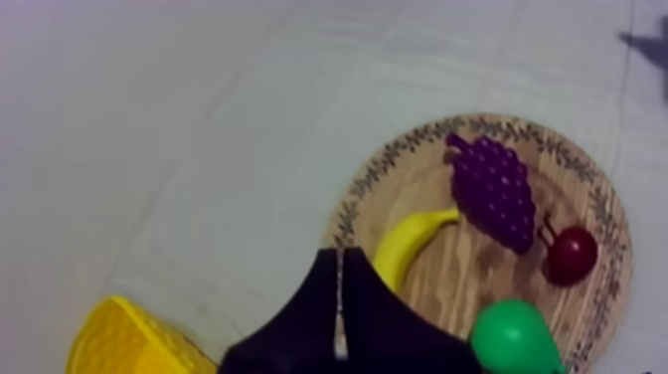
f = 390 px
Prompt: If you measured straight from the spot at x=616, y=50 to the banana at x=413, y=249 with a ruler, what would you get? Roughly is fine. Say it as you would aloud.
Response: three hundred ninety-two millimetres

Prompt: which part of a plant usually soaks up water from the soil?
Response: the roots

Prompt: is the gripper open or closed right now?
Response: it looks closed, with the two dark fingers nearly touching.

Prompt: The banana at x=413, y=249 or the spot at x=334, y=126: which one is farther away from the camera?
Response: the spot at x=334, y=126

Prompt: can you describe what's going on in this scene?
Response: a round wooden plate with a leafy patterned rim sits on a pale surface, holding toy-looking fruit in purple, yellow, red and green. part of a yellow textured container shows at the bottom left. the dark gripper pokes in from the bottom edge.

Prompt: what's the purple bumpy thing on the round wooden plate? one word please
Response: grapes

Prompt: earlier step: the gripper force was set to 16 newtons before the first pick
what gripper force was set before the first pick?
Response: 16 newtons

